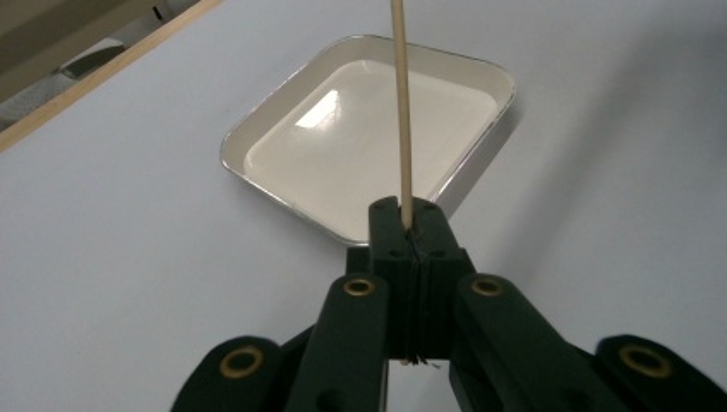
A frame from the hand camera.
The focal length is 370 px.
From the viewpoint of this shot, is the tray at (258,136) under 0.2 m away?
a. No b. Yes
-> a
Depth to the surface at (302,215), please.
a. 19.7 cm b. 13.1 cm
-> a
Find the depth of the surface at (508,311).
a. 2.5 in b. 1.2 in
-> a
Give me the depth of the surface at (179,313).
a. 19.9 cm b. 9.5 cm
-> a
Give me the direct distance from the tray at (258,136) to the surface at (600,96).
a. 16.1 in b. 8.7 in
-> b
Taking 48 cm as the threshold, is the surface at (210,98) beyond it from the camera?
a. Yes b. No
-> b
